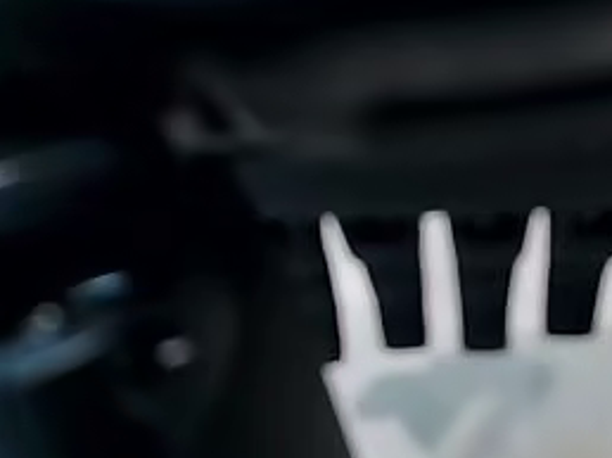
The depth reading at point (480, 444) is 0.177 meters.
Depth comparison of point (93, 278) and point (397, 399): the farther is point (397, 399).
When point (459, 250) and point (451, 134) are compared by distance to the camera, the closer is point (451, 134).
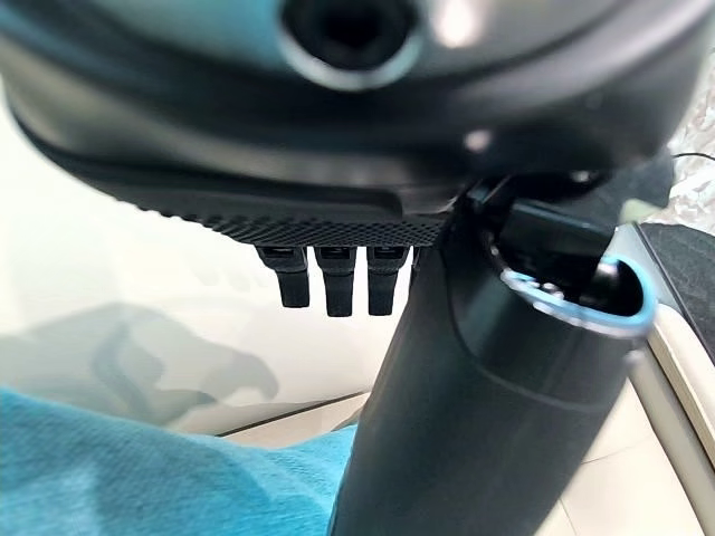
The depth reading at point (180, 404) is 0.248 meters.
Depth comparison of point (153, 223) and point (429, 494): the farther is point (153, 223).
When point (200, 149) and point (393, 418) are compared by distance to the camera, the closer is point (200, 149).
